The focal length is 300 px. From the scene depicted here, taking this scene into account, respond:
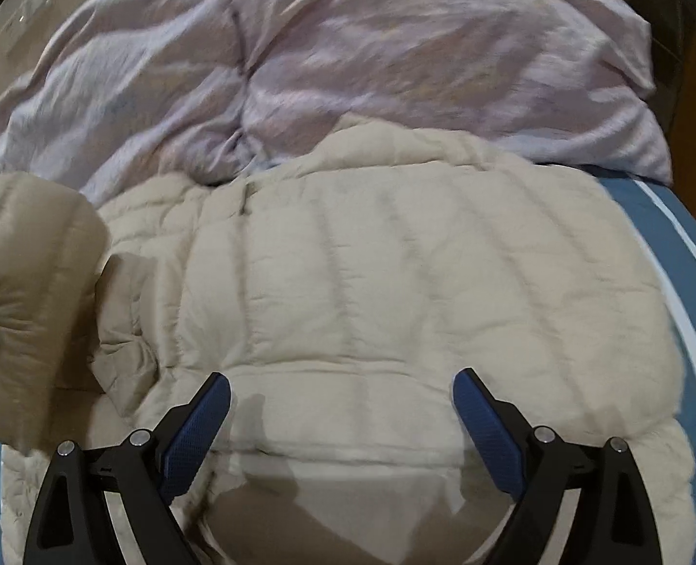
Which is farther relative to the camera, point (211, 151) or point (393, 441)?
point (211, 151)

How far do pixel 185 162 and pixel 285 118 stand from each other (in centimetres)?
11.7

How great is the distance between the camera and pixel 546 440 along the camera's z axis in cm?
6.1

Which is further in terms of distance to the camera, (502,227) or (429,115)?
(429,115)

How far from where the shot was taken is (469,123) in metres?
0.244

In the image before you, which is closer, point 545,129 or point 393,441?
point 393,441

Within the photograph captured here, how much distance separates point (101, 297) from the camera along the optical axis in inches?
5.80

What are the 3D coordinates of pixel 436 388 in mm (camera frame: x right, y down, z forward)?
(39, 47, 122)

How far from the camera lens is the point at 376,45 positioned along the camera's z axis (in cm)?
20.0

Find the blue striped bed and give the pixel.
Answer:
(683, 268)

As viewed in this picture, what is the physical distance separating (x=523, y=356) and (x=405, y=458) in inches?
2.77

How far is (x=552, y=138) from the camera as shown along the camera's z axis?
0.750 feet

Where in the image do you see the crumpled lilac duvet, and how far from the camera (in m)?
[343,59], 0.215 m

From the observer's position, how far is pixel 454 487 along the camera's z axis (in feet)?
0.300

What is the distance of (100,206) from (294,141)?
0.258m

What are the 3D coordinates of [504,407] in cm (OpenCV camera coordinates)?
(5.1, 4.0, 8.0)

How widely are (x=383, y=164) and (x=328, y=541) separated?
250mm

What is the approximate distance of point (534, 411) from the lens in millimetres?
101

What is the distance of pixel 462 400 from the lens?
10.2cm
